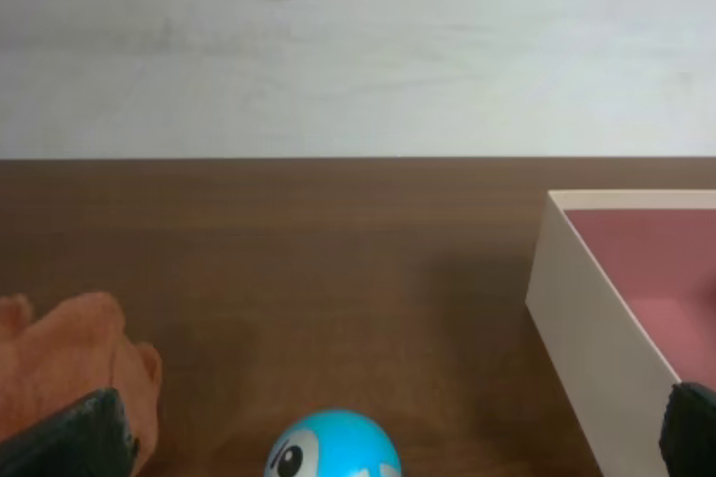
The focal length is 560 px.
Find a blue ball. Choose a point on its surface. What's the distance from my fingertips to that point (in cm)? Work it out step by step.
Where the fingertips would meet: pixel (397, 416), depth ≈ 9.5 cm
Blue ball: pixel (334, 464), depth ≈ 22.0 cm
Forward = object depth - fingertip depth = 22.0 - 9.5 = 12.5 cm
Right of the fingertips ≈ -2.6 cm
Down from the fingertips ≈ 6.3 cm
Straight-line distance = sqrt(forward^2 + right^2 + down^2) = sqrt(12.5^2 + (-2.6)^2 + 6.3^2) = 14.2 cm
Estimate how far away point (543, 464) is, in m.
0.291
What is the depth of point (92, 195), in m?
0.513
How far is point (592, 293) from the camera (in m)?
0.290
